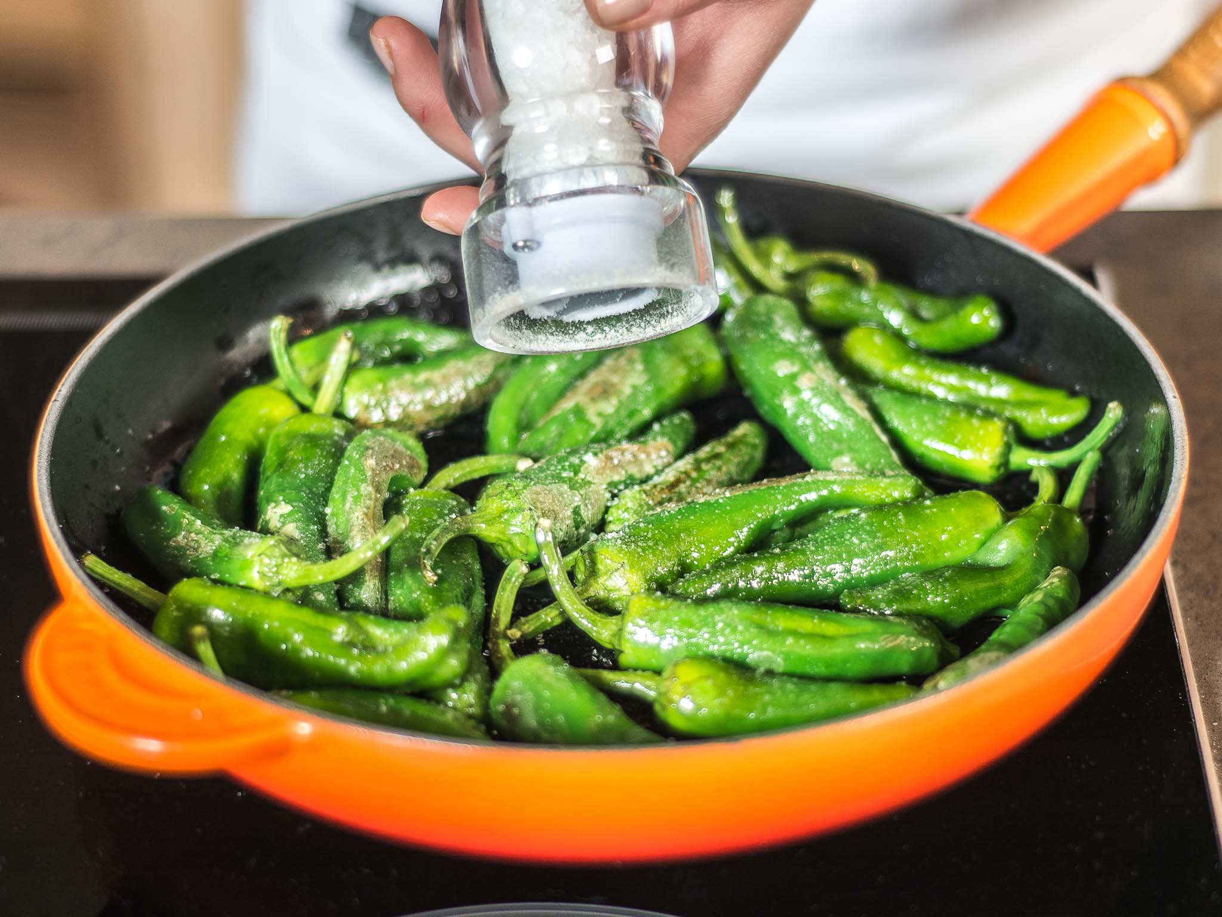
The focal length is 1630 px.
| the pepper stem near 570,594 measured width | 0.005 metres |
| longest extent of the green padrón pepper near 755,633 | 0.094 metres |
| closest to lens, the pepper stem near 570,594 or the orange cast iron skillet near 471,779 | the orange cast iron skillet |
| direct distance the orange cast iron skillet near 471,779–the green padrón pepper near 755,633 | 0.087 metres |
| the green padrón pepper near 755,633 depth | 0.390 metres |
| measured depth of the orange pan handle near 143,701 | 0.343 metres |
